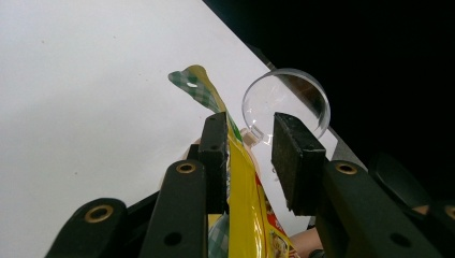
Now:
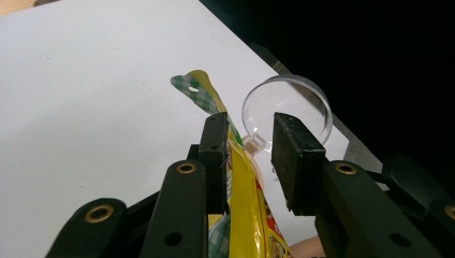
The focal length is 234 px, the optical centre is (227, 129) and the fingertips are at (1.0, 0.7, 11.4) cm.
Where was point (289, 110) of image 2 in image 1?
[288, 104]
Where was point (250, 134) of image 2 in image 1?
[248, 126]
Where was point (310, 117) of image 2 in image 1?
[309, 111]
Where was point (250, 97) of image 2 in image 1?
[251, 89]
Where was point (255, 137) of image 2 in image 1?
[254, 129]
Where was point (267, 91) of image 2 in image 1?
[267, 85]
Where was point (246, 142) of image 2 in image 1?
[244, 134]
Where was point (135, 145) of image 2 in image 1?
[132, 135]
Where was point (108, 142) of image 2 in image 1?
[104, 130]
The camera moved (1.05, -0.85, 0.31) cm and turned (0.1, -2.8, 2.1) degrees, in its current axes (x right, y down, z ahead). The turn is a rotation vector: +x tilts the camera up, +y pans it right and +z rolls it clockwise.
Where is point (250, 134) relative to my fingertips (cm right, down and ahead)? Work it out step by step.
Same point in image 1: (248, 126)
Lens distortion: small
Corrected for the turn = (248, 126) rotated by (-0.1, 2.8, -2.1) degrees = (259, 125)
Parallax in x = 259 - 250 = 9 px, too small to triangulate
Estimated depth ≈ 23.1 cm
Right of the camera = (x - centre x) · depth / focal length = (250 - 227) · 23.1 / 234 = 2.3 cm
Down from the camera = (y - centre y) · depth / focal length = (134 - 129) · 23.1 / 234 = 0.5 cm
Offset = (right, down, depth) - fingertips = (2.3, 0.5, 23.1) - (1.0, 0.7, 11.4) = (1.3, -0.2, 11.7) cm
Between the fingers? no
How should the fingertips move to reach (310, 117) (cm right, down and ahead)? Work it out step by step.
Same point in image 1: (309, 111)
Lens distortion: small
Corrected for the turn = (309, 111) rotated by (-0.1, 2.8, -2.1) degrees = (321, 108)
Parallax in x = 321 - 310 = 11 px
Pixels from centre = 321 - 227 = 94 px
Depth = (focal length · move right - pixels from centre · move ahead) / parallax = (234 · 1.05 - 94 · 0.31) / 11 = (245.7 - 29.14) / 11 = 216.56 / 11 = 19.7 cm
Right of the camera = (x - centre x) · depth / focal length = (310 - 227) · 19.7 / 234 = 7.0 cm
Down from the camera = (y - centre y) · depth / focal length = (117 - 129) · 19.7 / 234 = -1.0 cm
Offset = (right, down, depth) - fingertips = (7.0, -1.0, 19.7) - (1.0, 0.7, 11.4) = (6.0, -1.7, 8.3) cm
Between the fingers? no
